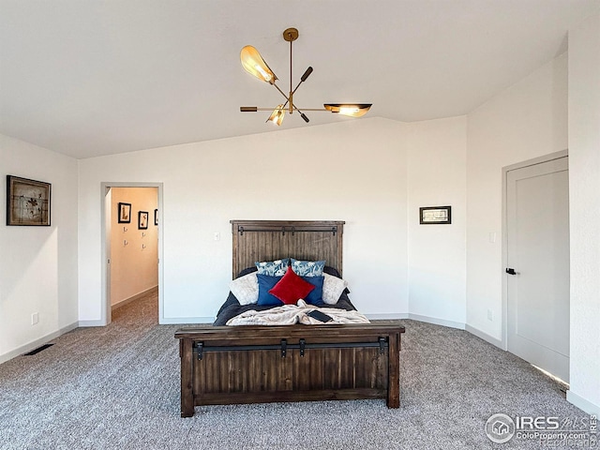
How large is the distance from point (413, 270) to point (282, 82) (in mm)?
3194

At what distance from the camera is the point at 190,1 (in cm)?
188

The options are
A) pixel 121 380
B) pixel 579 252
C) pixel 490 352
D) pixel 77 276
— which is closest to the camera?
pixel 579 252

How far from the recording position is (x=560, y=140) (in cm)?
286

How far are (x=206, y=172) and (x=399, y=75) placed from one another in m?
2.82

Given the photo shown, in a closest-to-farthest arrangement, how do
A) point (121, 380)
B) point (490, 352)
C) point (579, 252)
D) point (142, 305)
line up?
point (579, 252), point (121, 380), point (490, 352), point (142, 305)

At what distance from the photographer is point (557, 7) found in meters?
2.22

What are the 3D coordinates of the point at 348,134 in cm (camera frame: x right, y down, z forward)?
(72, -135, 467)

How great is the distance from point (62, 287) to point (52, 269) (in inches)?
11.9

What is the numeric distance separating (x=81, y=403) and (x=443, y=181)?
15.4 ft

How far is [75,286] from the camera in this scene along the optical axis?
4336 millimetres

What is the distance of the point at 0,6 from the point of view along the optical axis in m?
1.67

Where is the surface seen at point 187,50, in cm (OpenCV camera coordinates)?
(-84, -130, 233)

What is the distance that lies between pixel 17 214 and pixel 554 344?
18.5ft

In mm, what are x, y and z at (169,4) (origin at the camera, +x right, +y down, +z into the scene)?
(-778, -1314, 1860)

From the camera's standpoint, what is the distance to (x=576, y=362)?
7.94 ft

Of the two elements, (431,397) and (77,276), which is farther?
(77,276)

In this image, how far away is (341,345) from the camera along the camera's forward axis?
93.4 inches

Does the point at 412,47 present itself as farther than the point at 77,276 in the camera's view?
No

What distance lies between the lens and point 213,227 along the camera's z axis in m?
4.51

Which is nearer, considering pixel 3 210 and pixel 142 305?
pixel 3 210

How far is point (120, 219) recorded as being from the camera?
18.3 ft

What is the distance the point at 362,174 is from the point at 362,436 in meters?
3.43
